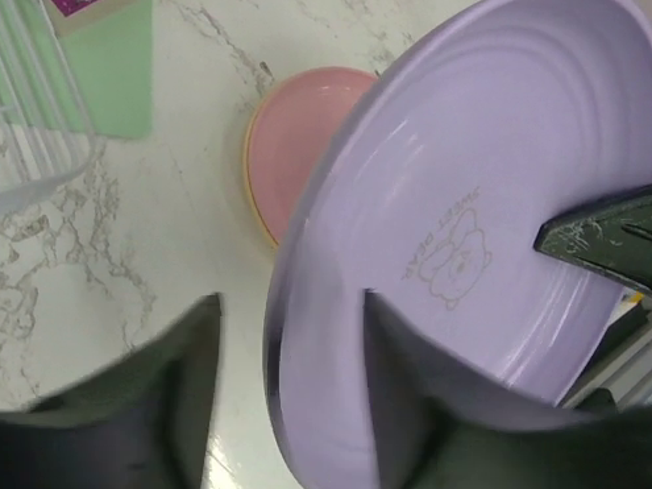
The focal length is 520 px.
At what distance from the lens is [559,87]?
0.195m

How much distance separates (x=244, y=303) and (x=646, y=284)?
265 mm

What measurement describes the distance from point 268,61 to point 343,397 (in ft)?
1.155

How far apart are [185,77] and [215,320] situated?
33.6cm

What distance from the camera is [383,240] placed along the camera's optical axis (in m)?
0.181

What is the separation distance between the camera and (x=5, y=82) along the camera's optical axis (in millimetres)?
340

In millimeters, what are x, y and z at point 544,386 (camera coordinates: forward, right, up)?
(250, 103, -67)

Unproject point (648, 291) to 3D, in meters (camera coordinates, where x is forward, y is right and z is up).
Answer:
(0.237, 0.143, -0.021)

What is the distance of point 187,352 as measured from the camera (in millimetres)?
98

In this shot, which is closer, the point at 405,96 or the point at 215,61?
the point at 405,96

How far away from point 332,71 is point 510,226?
0.280 m

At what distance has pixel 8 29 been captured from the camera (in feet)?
1.144

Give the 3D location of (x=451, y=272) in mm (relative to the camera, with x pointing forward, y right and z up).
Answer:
(212, 50, -11)

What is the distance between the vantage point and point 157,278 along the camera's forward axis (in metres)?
0.369

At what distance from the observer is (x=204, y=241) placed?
394 millimetres

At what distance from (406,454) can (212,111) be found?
14.90 inches

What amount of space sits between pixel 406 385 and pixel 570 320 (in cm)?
19.9

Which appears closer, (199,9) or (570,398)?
(199,9)

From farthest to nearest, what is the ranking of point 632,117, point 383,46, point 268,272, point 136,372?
point 383,46, point 268,272, point 632,117, point 136,372

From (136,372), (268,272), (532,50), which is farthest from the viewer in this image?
(268,272)

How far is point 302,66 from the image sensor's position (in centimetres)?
47.8

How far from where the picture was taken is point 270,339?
133 mm

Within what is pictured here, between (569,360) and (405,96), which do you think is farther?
(569,360)
